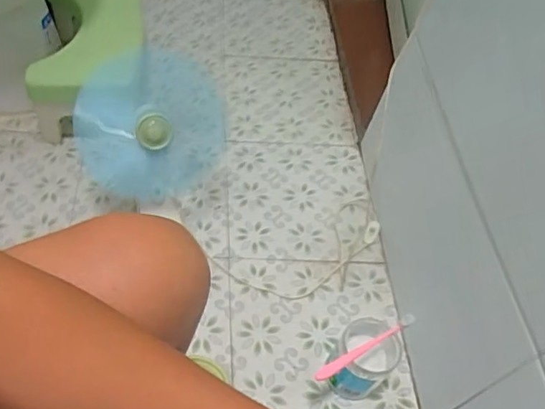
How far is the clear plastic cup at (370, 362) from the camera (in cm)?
79.8
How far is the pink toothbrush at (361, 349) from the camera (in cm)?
74.7
